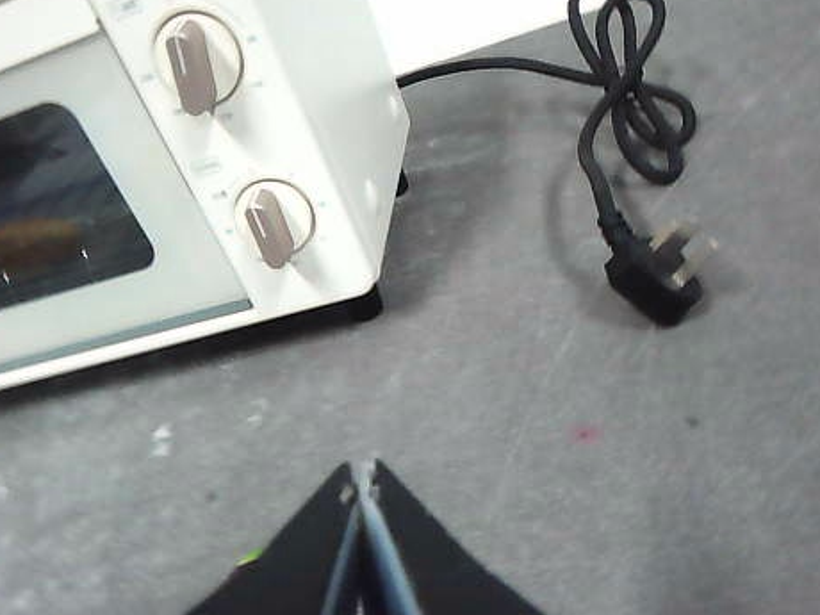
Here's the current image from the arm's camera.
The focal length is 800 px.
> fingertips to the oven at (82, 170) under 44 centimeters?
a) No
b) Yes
b) Yes
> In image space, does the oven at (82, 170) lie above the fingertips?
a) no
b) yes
b) yes
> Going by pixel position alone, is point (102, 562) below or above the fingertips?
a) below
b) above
a) below
